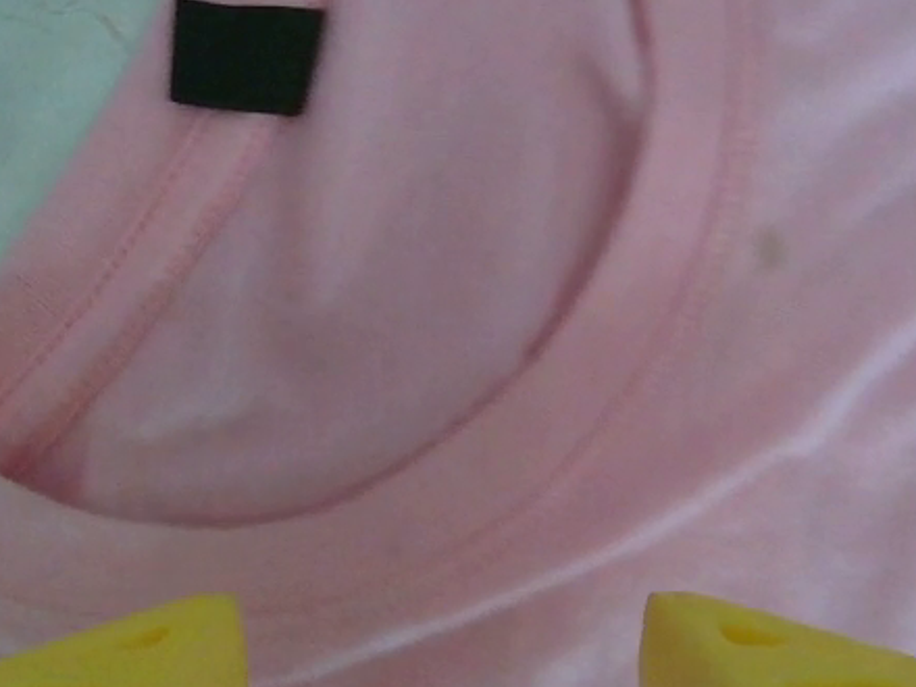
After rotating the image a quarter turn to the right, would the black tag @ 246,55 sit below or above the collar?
above
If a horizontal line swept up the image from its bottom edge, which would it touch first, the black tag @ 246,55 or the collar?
the collar
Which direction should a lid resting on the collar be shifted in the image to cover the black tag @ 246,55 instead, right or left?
left
